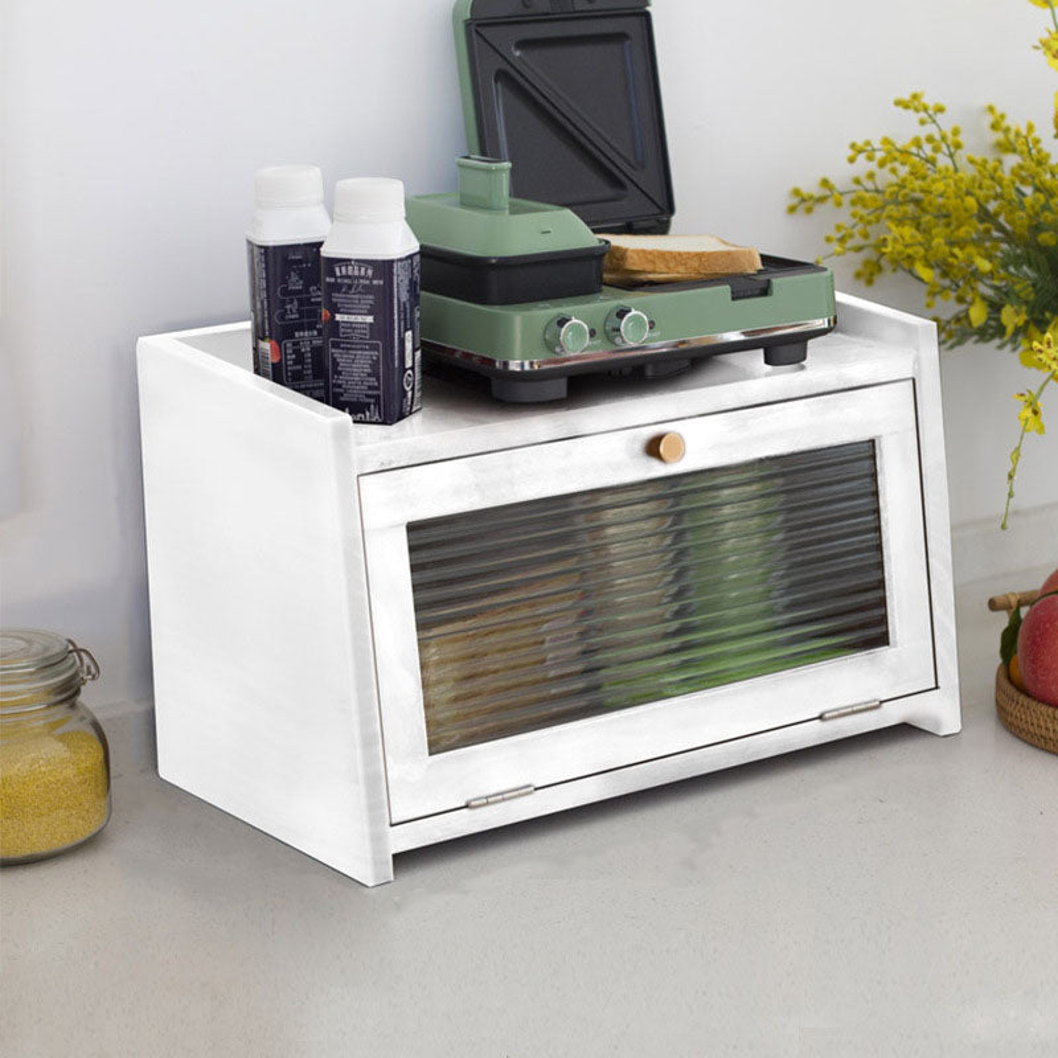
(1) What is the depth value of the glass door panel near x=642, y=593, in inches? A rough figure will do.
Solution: 65in.
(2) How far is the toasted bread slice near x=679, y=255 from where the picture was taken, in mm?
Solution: 1660mm.
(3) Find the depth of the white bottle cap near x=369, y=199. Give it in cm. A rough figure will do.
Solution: 153cm.
